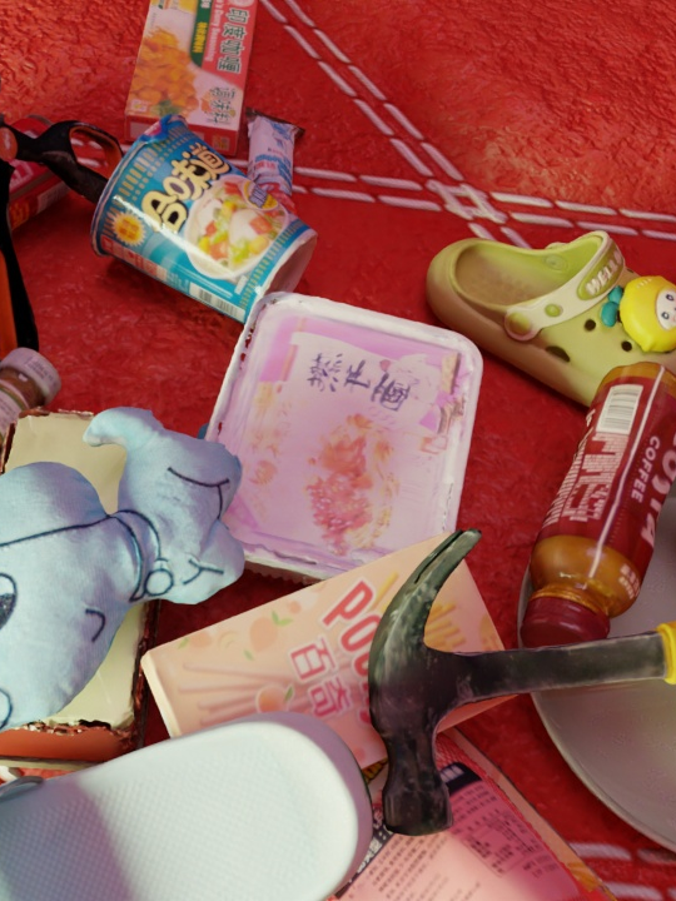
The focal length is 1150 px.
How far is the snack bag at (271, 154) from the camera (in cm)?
77.2
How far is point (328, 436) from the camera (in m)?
0.60
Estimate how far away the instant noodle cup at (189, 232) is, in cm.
69.0
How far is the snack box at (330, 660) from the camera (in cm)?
52.1
